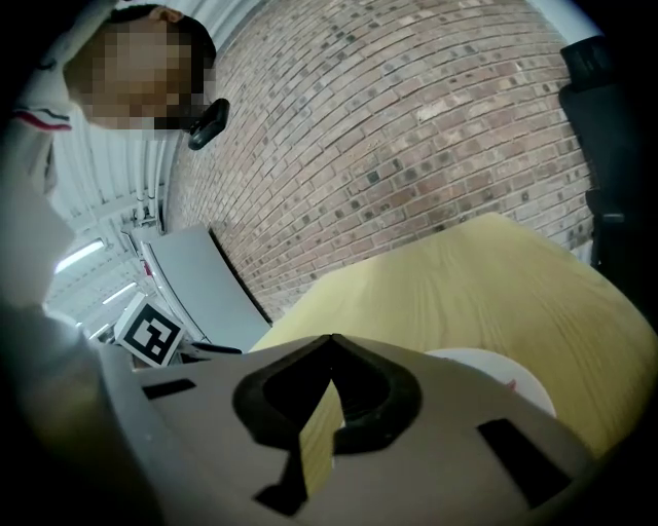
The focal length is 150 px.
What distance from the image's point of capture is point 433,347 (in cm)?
13.1

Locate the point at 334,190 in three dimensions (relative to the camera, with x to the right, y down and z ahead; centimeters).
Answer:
(1.7, -29.1, 64.4)

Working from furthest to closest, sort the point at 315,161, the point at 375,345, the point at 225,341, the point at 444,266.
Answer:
the point at 225,341 → the point at 315,161 → the point at 444,266 → the point at 375,345

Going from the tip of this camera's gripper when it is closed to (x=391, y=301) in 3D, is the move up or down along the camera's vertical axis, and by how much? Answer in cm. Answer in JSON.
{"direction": "down", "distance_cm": 2.2}

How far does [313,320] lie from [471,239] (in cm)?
38.1

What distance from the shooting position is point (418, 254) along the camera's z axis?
0.337m

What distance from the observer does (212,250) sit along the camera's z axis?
3.817ft

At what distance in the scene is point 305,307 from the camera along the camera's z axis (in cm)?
41.8

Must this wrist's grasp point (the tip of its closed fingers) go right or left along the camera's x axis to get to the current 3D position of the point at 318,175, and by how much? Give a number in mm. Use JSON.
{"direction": "left", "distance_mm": 49}

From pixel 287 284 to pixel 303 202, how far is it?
1.926ft

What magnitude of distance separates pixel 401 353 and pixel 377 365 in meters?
0.022

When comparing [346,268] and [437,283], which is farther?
[346,268]

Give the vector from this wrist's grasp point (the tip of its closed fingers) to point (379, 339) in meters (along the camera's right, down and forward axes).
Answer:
(0.072, 0.056, 0.078)

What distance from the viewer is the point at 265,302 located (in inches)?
51.81

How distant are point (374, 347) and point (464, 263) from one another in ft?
0.778

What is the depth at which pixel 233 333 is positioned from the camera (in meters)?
1.096

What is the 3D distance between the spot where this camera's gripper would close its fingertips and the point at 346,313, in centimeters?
19.1

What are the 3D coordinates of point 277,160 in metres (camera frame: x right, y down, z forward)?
(-0.272, -0.489, 0.686)

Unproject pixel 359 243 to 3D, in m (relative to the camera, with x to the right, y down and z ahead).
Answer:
(0.132, -0.062, 0.707)

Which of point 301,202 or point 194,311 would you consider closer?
point 301,202

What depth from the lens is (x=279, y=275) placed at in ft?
3.474

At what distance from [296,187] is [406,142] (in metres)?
0.517

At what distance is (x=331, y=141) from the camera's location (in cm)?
55.2

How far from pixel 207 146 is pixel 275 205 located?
845 millimetres

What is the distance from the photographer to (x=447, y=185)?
1.480ft

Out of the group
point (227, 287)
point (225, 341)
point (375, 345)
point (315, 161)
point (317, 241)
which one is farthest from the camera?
point (227, 287)

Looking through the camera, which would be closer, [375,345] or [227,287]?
[375,345]
